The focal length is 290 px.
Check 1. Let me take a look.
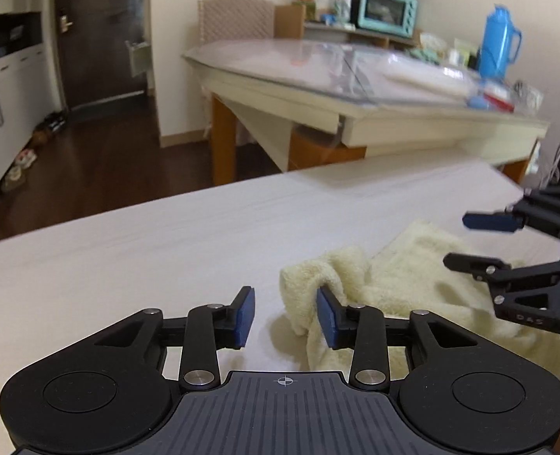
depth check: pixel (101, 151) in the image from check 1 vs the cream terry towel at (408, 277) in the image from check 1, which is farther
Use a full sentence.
Of pixel (101, 151) in the image from check 1 and the cream terry towel at (408, 277) in the image from check 1, the one with the larger depth is pixel (101, 151) in the image from check 1.

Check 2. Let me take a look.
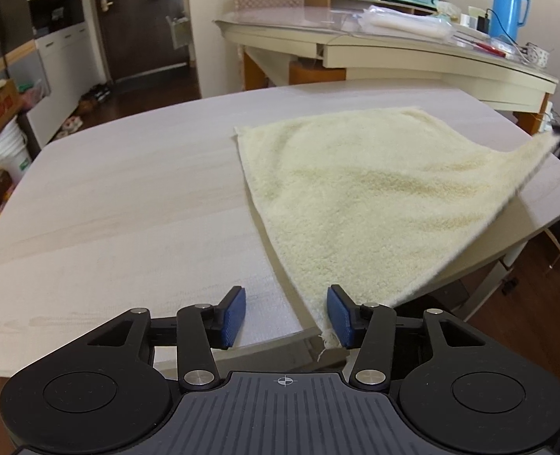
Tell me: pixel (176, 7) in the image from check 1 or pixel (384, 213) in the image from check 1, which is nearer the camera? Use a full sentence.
Between pixel (176, 7) in the image from check 1 and pixel (384, 213) in the image from check 1, the lens is nearest to pixel (384, 213) in the image from check 1.

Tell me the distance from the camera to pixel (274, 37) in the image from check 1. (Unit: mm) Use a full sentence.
The camera sees pixel (274, 37) in the image from check 1 at a depth of 1425 mm.

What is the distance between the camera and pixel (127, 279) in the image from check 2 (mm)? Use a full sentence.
The camera depth at pixel (127, 279) in the image from check 2 is 186 mm.

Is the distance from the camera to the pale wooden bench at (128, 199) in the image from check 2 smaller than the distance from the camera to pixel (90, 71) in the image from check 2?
Yep.

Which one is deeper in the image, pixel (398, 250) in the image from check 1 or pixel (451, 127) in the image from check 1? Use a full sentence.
Looking at pixel (451, 127) in the image from check 1 and pixel (398, 250) in the image from check 1, the one further back is pixel (451, 127) in the image from check 1.

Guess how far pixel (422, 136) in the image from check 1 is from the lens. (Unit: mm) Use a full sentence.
Pixel (422, 136) in the image from check 1 sits 397 mm from the camera.

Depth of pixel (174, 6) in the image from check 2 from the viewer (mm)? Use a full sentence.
Pixel (174, 6) in the image from check 2 appears at a camera distance of 2238 mm.

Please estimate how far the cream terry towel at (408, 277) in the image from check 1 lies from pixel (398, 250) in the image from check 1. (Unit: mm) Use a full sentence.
The distance from the cream terry towel at (408, 277) in the image from check 1 to pixel (398, 250) in the image from check 1 is 34 mm.

